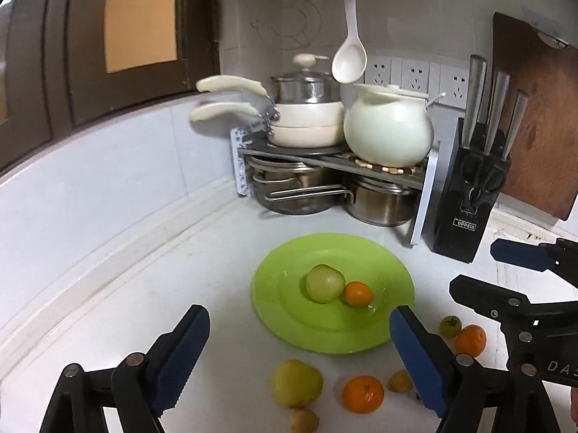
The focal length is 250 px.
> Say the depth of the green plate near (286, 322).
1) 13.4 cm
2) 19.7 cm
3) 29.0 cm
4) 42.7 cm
3) 29.0 cm
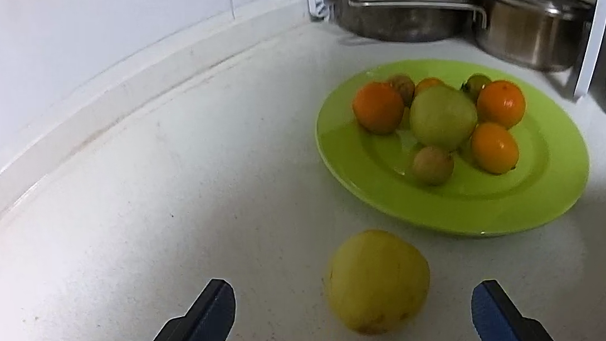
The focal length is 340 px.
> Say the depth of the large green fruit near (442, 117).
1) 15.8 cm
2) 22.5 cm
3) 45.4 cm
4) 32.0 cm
2) 22.5 cm
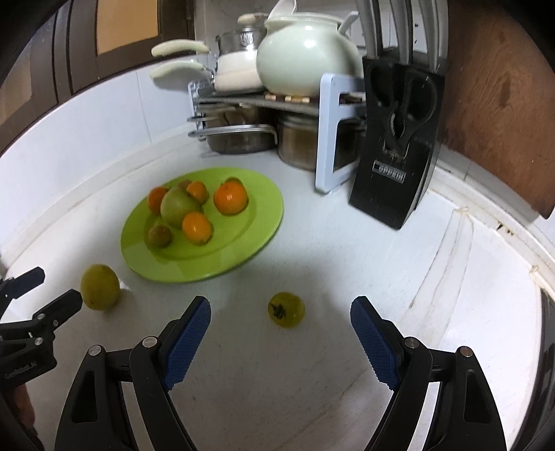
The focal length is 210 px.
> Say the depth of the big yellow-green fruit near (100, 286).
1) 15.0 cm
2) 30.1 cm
1) 15.0 cm
